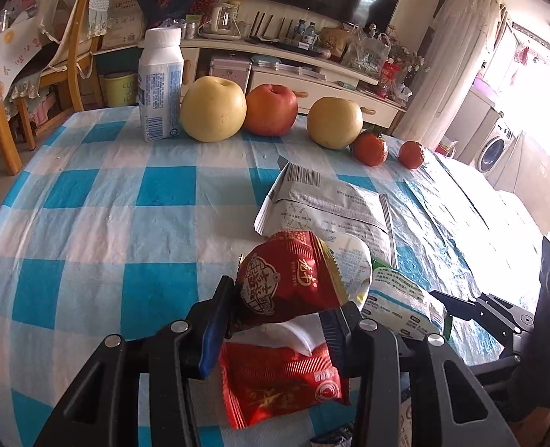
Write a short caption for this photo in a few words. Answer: Packets and fruit on a checked tablecloth
Farther one, the spot @ (293, 78) or the checked tablecloth @ (124, 219)? Answer: It's the spot @ (293, 78).
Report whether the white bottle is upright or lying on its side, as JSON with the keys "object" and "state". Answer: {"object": "white bottle", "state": "upright"}
Kindly provide the distance between the milk bottle @ (160, 86) and the crumpled red snack wrapper @ (287, 279). Use cm. Round it. Answer: Straight line: 23 centimeters.
What's the spatial distance between point (175, 307) and the red apple @ (271, 105) in cm? Round it. Answer: ~24 centimeters
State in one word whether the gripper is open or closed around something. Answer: Closed
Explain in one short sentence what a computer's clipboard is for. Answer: It temporarily holds copied or cut data so that it can be pasted elsewhere.
